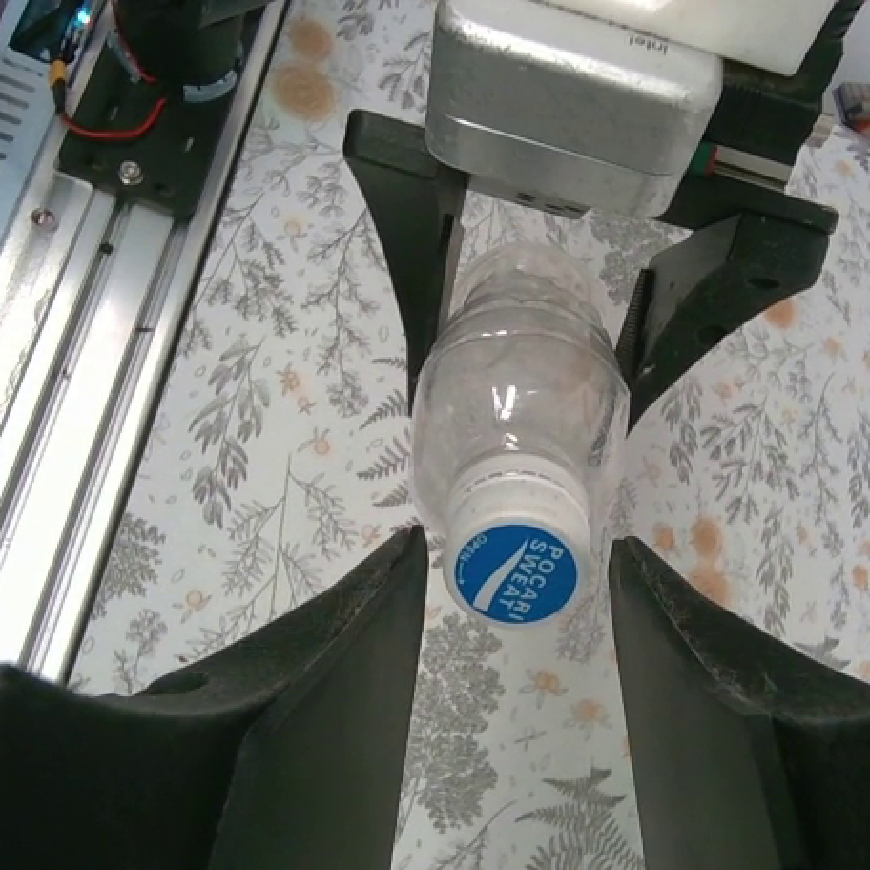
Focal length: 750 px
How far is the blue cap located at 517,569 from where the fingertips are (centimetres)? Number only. 0.4
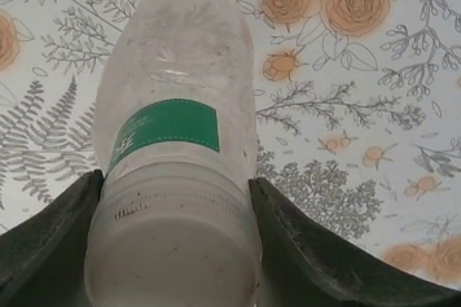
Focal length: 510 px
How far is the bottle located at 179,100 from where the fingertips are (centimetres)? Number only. 2.4
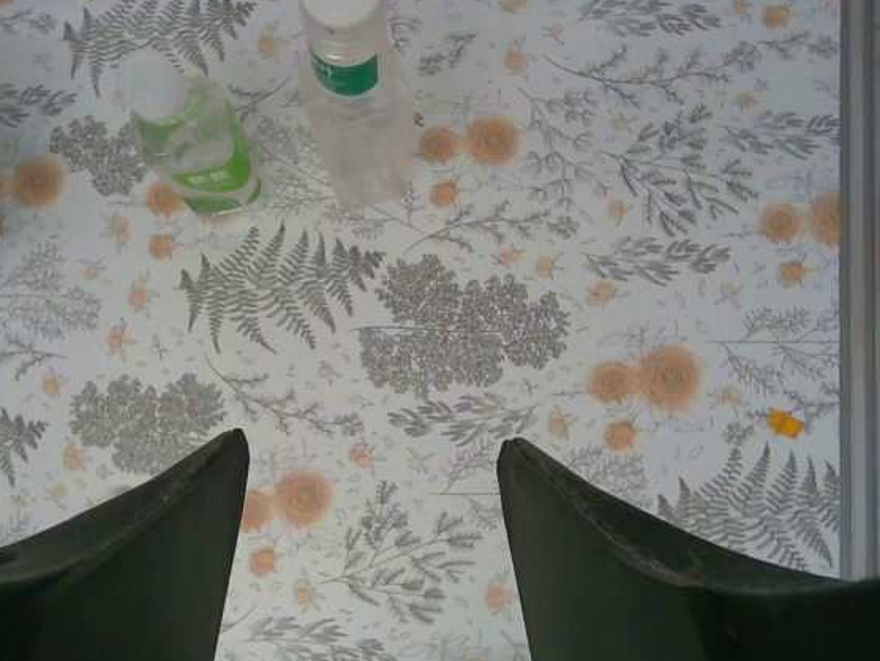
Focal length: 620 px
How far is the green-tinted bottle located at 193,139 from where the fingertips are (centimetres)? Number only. 27.9
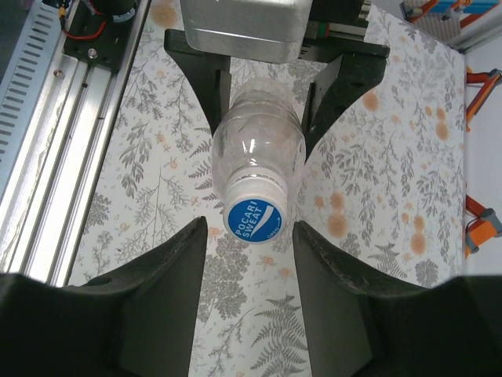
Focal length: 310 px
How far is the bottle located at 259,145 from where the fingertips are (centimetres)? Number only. 4.9
